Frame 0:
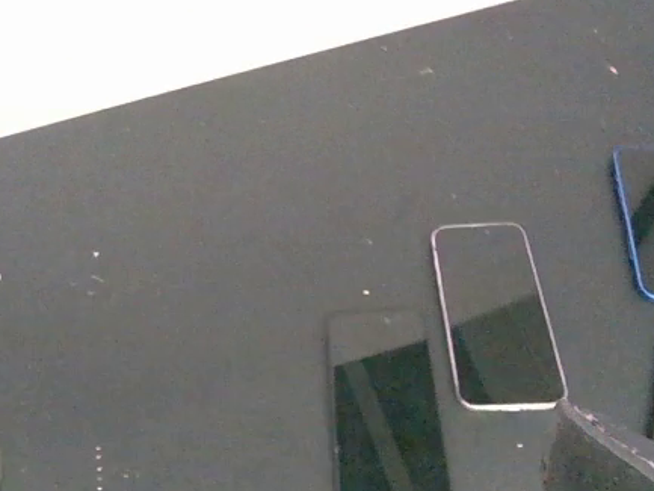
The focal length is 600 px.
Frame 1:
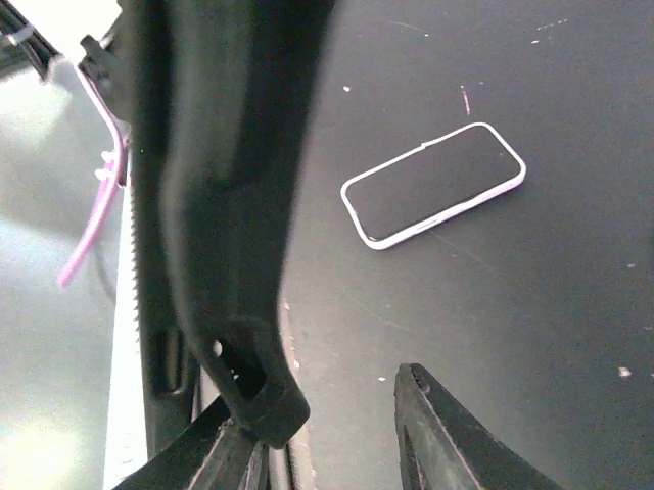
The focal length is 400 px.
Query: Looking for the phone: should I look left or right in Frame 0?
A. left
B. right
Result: B.
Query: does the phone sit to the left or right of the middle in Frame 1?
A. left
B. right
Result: B.
